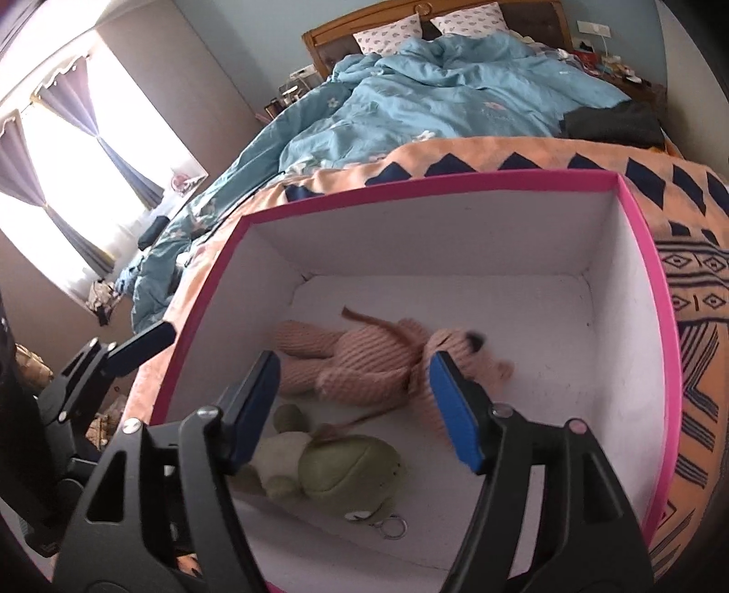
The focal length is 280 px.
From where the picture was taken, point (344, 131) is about 29.5 in away.
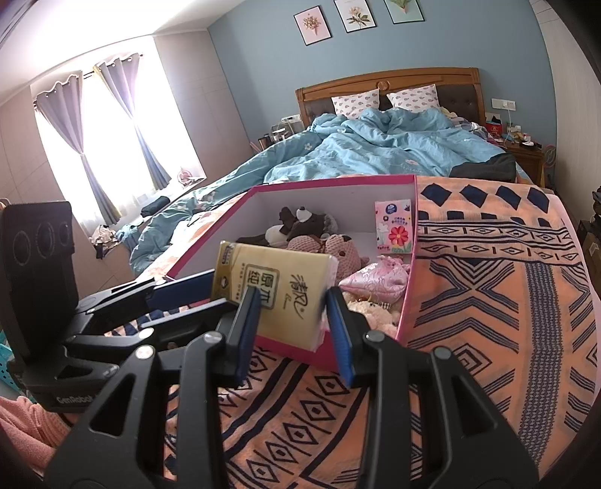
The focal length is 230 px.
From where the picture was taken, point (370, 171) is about 31.9 in away.
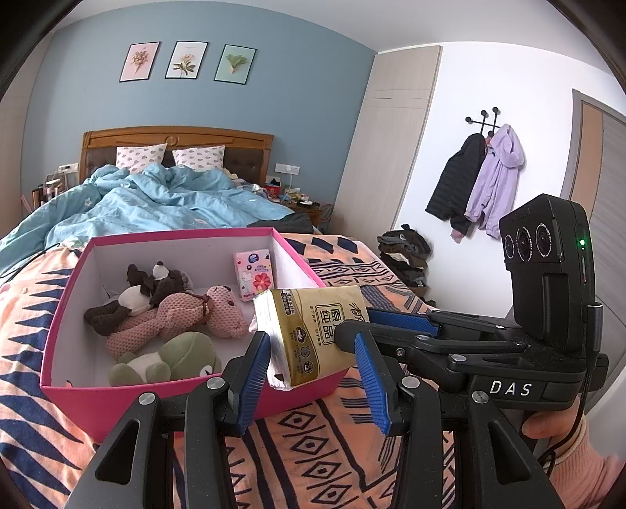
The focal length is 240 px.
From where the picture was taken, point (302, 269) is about 12.4 in away.
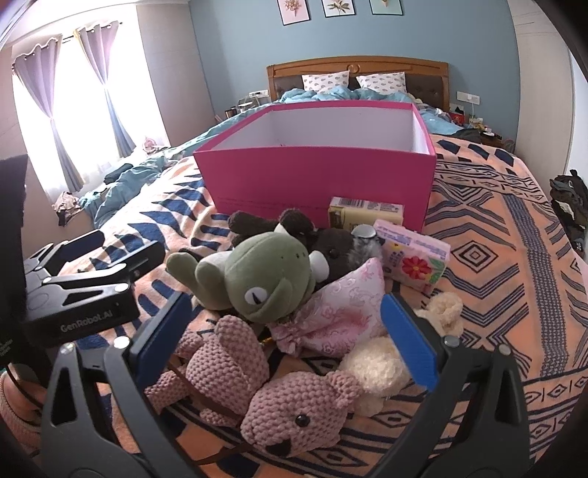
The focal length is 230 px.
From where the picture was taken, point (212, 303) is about 6.7 in away.
